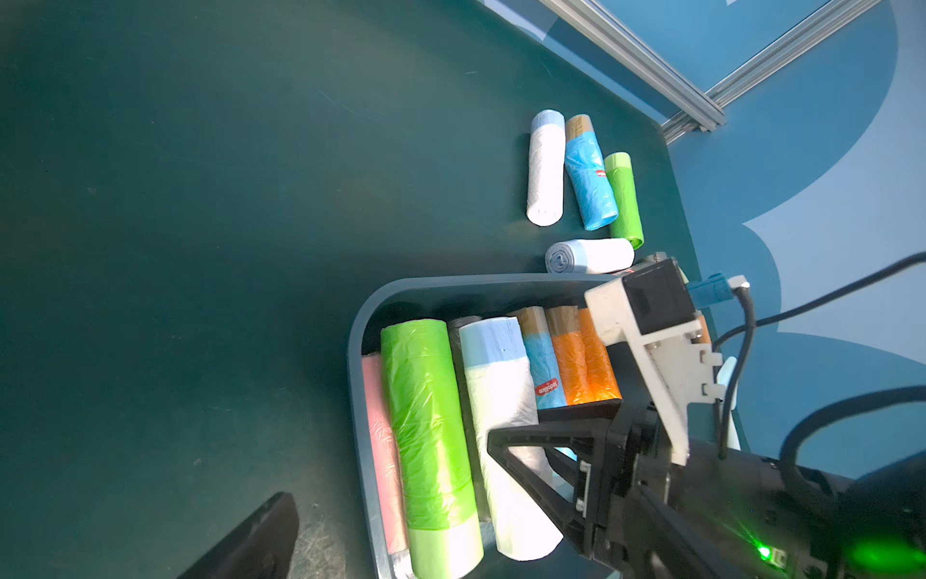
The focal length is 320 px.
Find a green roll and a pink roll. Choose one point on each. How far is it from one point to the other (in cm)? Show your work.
Green roll: at (445, 539), depth: about 18.6 cm
Pink roll: at (377, 413), depth: about 21.5 cm
Gap in the image plane: about 7.5 cm
Depth gap = 21.5 - 18.6 = 2.9 cm
Distance = sqrt(gap in the image plane^2 + depth gap^2) = sqrt(7.5^2 + 2.9^2) = 8.0 cm
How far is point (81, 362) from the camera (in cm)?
18.7
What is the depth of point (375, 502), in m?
0.18
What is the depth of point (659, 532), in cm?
7.6
